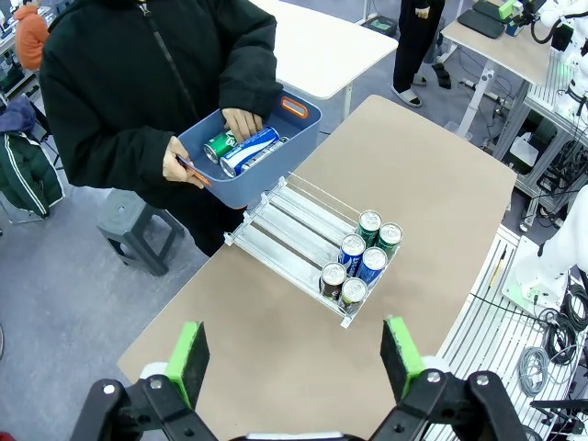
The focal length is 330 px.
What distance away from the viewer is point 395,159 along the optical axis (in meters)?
0.97

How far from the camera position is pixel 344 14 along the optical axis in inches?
126.15

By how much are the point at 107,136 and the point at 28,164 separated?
5.174ft

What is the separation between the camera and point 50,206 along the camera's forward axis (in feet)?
6.49

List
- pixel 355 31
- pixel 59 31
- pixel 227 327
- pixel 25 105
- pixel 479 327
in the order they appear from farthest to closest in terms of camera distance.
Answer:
pixel 25 105, pixel 355 31, pixel 479 327, pixel 227 327, pixel 59 31

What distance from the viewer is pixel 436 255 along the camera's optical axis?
32.05 inches

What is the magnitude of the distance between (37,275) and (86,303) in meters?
0.54

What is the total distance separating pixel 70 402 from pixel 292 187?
1739 millimetres

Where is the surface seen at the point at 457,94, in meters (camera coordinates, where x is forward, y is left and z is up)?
(2.460, -1.387, 1.098)

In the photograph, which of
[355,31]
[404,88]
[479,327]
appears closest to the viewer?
[479,327]

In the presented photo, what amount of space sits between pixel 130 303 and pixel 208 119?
1.39 metres

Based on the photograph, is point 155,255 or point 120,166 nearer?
point 120,166

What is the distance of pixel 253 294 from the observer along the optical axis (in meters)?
0.78

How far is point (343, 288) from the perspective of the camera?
654mm

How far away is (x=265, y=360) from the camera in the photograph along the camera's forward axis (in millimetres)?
706

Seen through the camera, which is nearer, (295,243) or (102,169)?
(102,169)

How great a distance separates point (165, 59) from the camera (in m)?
0.63

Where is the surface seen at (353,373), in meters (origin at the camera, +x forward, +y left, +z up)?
(0.685, -0.130, -0.341)

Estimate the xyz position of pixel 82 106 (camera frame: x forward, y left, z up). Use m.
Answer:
(0.566, 0.449, 0.245)

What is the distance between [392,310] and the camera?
0.75m

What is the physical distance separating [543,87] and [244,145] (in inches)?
70.55

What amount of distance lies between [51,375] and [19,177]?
1203 millimetres

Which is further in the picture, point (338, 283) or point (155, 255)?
point (155, 255)
